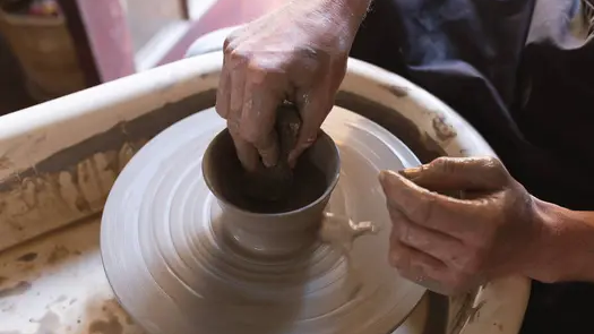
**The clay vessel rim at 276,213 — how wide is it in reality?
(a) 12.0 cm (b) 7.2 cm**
a

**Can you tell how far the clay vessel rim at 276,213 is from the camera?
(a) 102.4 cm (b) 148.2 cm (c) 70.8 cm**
a

